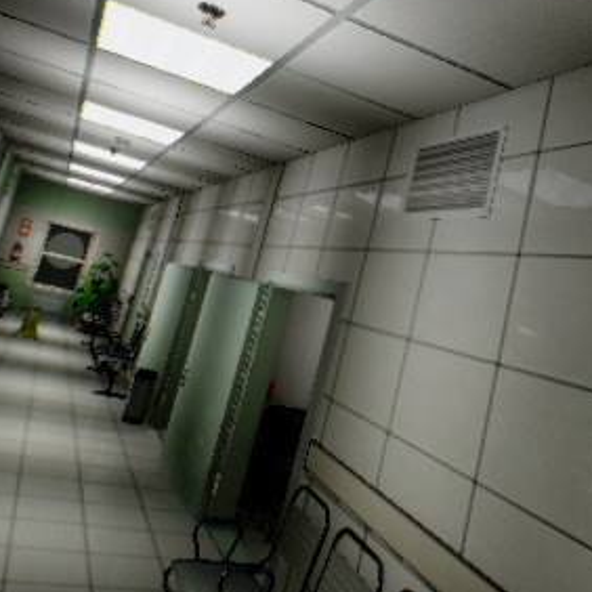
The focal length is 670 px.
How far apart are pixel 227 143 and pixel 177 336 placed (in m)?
3.41

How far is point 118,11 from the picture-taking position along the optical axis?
11.9 feet

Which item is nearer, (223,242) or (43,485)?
(43,485)

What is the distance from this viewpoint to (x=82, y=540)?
5429 mm

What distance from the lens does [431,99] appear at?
3.68 m

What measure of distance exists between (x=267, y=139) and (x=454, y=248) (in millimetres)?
2916

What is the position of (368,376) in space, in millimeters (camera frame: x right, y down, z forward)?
(446, 438, 4062)

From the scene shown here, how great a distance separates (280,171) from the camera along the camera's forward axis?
682cm

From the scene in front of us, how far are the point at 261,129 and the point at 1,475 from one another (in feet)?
12.0

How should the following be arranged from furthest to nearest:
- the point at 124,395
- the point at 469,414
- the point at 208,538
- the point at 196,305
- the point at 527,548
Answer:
the point at 124,395, the point at 196,305, the point at 208,538, the point at 469,414, the point at 527,548

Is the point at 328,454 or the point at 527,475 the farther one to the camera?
the point at 328,454

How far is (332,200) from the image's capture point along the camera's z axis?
5.29 metres

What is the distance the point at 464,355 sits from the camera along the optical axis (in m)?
3.19

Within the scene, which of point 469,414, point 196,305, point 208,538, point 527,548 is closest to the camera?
point 527,548

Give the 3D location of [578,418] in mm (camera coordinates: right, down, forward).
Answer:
(1028, 427, 2449)

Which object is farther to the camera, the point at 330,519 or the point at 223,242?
the point at 223,242

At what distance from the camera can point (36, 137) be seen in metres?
9.73

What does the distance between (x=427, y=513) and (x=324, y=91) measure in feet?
7.97

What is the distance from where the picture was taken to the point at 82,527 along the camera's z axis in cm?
565

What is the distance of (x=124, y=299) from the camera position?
52.4ft

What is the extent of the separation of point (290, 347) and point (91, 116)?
3.15 meters

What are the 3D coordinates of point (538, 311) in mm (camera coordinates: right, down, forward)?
(1014, 53, 2750)

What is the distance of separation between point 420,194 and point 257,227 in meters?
3.38
